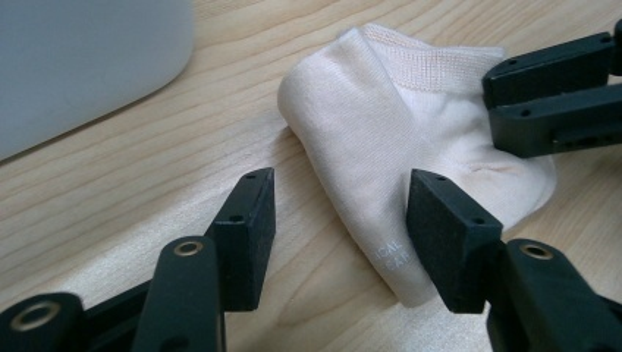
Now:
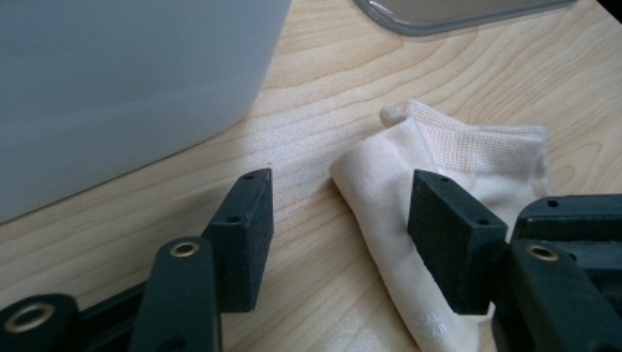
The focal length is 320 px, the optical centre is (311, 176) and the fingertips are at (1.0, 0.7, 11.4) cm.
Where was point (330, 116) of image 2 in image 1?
[282, 64]
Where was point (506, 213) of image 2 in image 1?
[480, 139]
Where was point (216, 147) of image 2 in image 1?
[156, 105]
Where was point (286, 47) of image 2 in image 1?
[234, 4]
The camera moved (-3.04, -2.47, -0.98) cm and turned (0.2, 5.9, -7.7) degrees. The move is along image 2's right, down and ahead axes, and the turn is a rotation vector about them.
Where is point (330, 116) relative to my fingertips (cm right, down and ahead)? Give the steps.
In image 1: (282, 64)
Lens distortion: small
Without the rotation = (282, 64) rotated by (-0.2, -5.9, 7.7) degrees = (264, 59)
Disparity in x = 264 - 330 = -66 px
Pixels from centre = 264 - 311 = -47 px
Depth = (focal length * move right - pixels from centre * move ahead) / disparity = (320 * (-3.04) - (-47) * (-0.98)) / (-66) = (-972.8 - 46.06) / (-66) = -1018.86 / (-66) = 15.4 cm
Right of the camera = (x - centre x) * depth / focal length = (330 - 311) * 15.4 / 320 = 0.9 cm
Down from the camera = (y - centre y) * depth / focal length = (116 - 176) * 15.4 / 320 = -2.9 cm
From the fingertips = (right, down, depth) - fingertips = (0.9, -2.9, 15.4) - (1.0, 0.7, 11.4) = (-0.1, -3.6, 4.0) cm
Would closing now pinch that exact spot? no
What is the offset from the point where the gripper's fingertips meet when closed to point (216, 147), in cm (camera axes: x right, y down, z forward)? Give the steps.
In image 1: (156, 105)
Lens distortion: small
Without the rotation = (156, 105) rotated by (-0.2, -5.9, 7.7) degrees = (125, 79)
Disparity in x = 125 - 216 = -91 px
Pixels from centre = 125 - 311 = -186 px
Depth = (focal length * move right - pixels from centre * move ahead) / disparity = (320 * (-3.04) - (-186) * (-0.98)) / (-91) = (-972.8 - 182.28) / (-91) = -1155.08 / (-91) = 12.7 cm
Right of the camera = (x - centre x) * depth / focal length = (216 - 311) * 12.7 / 320 = -3.8 cm
Down from the camera = (y - centre y) * depth / focal length = (147 - 176) * 12.7 / 320 = -1.2 cm
From the fingertips = (right, down, depth) - fingertips = (-3.8, -1.2, 12.7) - (1.0, 0.7, 11.4) = (-4.8, -1.9, 1.3) cm
Would closing now pinch that exact spot? no
